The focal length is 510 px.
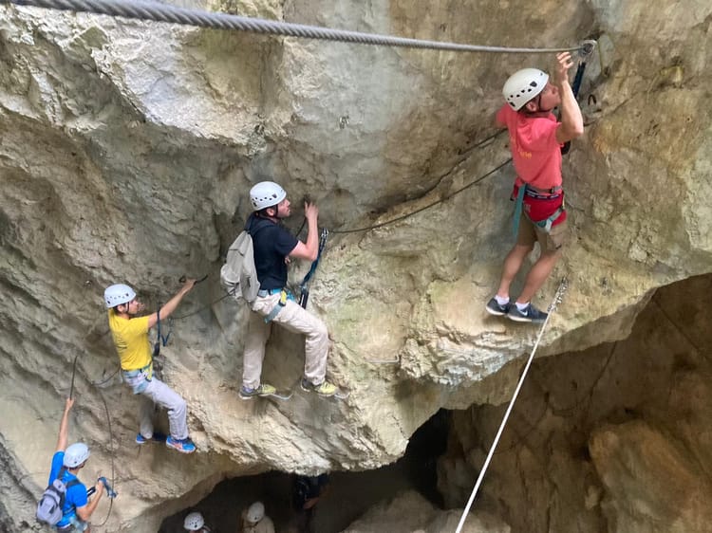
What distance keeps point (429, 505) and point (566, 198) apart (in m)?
3.67

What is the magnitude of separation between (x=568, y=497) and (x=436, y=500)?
1.83 m

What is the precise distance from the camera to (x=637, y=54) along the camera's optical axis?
2.52 m

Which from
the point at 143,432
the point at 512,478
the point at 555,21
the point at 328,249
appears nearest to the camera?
the point at 555,21

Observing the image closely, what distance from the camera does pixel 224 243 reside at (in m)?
3.39

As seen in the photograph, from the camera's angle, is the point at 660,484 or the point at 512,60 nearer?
the point at 512,60

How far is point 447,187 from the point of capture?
303 cm

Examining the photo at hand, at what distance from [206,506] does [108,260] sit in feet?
12.3

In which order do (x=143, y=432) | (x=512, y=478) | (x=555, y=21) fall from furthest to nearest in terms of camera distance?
(x=512, y=478), (x=143, y=432), (x=555, y=21)

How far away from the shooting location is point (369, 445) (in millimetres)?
3438

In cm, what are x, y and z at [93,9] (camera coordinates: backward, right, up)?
(-112, -58, 57)

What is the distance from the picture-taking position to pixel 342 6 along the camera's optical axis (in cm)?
244

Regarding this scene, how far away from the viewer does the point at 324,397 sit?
3.35 metres

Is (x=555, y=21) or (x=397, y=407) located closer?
(x=555, y=21)

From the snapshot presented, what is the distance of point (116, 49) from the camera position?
247cm

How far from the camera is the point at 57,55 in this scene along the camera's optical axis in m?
2.57

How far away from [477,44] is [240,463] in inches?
125

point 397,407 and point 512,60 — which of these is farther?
point 397,407

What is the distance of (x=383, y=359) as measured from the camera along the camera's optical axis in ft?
10.7

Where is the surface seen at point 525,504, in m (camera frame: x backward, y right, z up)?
(-5.02, 1.67, -2.34)

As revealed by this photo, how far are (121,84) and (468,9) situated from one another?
68.4 inches

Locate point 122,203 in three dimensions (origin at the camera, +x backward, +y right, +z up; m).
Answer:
(-3.15, -1.44, 0.39)

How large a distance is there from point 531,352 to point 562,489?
2.40m
